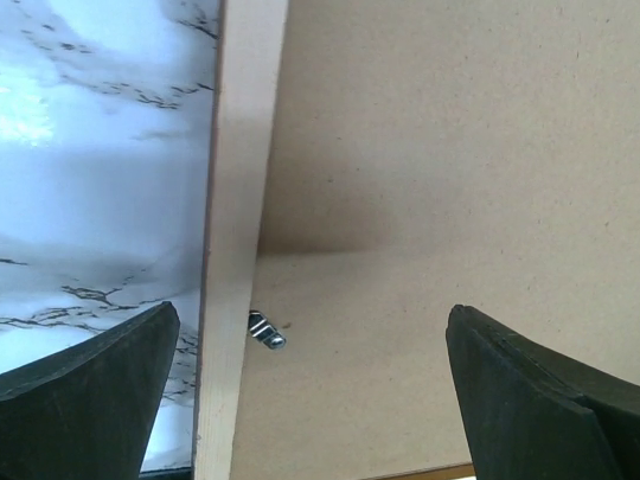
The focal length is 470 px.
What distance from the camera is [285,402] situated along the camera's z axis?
0.666 ft

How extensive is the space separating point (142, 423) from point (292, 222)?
0.08 metres

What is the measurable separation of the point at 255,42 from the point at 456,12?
0.07 metres

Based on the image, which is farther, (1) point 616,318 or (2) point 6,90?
(1) point 616,318

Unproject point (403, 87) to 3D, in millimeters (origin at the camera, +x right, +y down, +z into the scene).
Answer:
(28, -51, 156)

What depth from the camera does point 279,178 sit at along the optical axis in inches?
6.14

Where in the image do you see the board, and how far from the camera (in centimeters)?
[461, 183], 17.7 centimeters

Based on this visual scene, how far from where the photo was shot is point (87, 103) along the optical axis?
134 mm

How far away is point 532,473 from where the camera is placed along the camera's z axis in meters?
0.08

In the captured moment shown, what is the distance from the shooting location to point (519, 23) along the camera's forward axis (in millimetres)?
156

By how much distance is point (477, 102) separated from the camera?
16.5cm

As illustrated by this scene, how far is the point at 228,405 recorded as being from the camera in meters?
0.18

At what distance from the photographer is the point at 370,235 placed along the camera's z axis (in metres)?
0.17

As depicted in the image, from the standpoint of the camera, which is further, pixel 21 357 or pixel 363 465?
pixel 363 465

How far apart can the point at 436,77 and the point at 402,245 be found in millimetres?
62

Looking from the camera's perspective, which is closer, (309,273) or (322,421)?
(309,273)

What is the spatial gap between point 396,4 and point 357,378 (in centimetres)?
15.0

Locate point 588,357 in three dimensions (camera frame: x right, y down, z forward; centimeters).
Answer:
(15.1, 6.6, 25.2)
